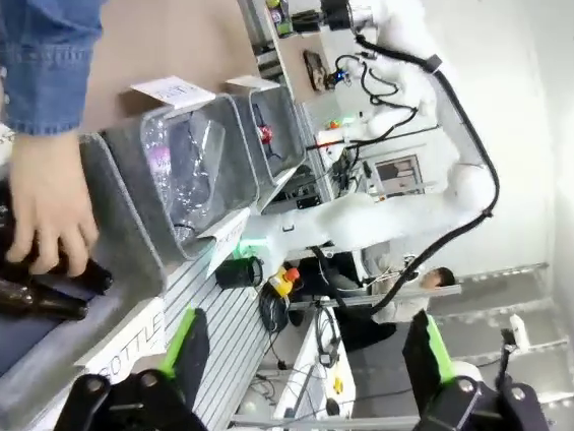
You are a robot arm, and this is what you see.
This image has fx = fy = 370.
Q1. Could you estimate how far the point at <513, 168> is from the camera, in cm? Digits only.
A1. 309.2

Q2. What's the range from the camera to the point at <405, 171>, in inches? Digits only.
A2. 112.6

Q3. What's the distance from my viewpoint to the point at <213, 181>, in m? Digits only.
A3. 0.744

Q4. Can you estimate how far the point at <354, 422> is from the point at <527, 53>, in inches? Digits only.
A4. 135.6

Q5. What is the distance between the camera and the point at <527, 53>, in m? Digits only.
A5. 2.657

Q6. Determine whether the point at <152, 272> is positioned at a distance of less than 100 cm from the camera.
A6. Yes

